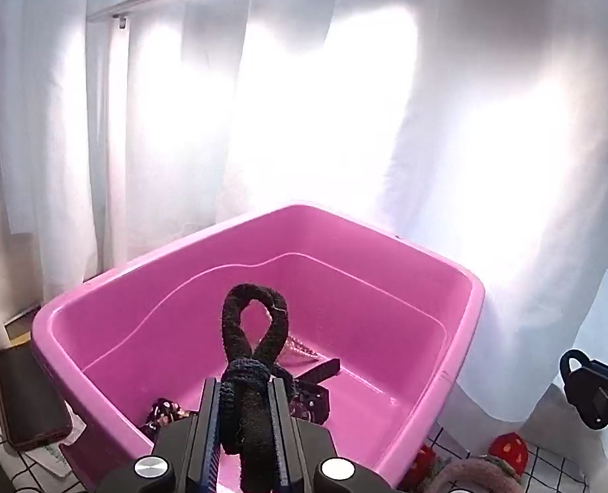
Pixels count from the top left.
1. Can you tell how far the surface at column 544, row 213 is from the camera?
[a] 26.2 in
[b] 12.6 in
[b]
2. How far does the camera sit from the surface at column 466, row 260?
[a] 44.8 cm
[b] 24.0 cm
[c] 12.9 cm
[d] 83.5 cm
[a]
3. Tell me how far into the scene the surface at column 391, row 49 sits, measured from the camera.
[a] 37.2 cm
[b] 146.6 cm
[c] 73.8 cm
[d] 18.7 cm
[a]
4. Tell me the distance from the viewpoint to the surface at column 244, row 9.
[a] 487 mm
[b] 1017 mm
[a]
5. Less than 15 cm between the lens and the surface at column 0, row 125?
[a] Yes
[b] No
[b]
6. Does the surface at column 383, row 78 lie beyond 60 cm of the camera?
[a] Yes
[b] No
[b]
